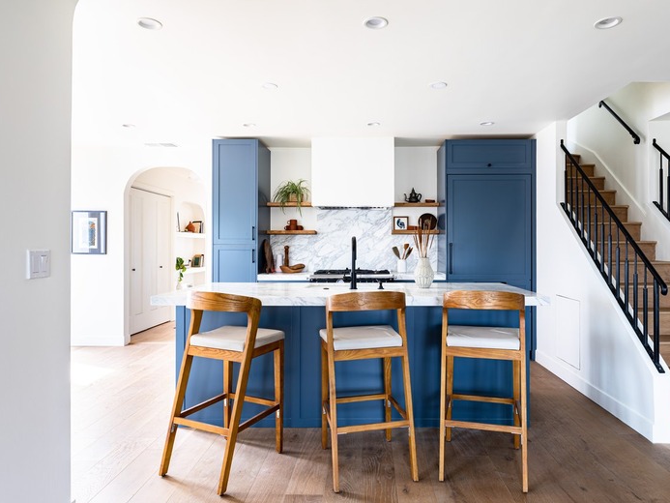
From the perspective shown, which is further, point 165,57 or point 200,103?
point 200,103

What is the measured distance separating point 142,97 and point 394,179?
9.71 feet

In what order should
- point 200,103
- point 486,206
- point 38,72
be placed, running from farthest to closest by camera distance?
1. point 486,206
2. point 200,103
3. point 38,72

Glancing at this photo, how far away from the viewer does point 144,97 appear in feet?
11.8

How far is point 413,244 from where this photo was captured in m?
5.36

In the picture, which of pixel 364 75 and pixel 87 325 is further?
pixel 87 325

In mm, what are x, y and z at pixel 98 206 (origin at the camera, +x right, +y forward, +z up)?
(-2970, 5392, 564)

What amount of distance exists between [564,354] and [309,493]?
9.80 ft

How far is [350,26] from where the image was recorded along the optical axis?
2.41 m

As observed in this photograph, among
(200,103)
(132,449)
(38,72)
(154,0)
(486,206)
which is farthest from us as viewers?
(486,206)

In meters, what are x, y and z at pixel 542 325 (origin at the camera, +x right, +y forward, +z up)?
(2.23, 4.51, -0.79)

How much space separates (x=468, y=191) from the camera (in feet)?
15.5

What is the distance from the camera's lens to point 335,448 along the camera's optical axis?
85.0 inches

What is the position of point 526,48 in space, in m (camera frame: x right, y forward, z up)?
(1.20, 2.65, 1.27)

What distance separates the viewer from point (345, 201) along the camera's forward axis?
4.93m

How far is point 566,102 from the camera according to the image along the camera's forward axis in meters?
3.64

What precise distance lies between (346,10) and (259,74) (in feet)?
3.51

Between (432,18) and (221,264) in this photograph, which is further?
(221,264)

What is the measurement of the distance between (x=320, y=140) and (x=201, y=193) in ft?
12.2

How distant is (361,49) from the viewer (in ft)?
8.85

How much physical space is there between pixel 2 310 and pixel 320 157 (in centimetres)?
378

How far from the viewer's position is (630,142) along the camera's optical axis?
4.62 metres

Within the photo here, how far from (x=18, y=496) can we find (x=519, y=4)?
10.1 ft
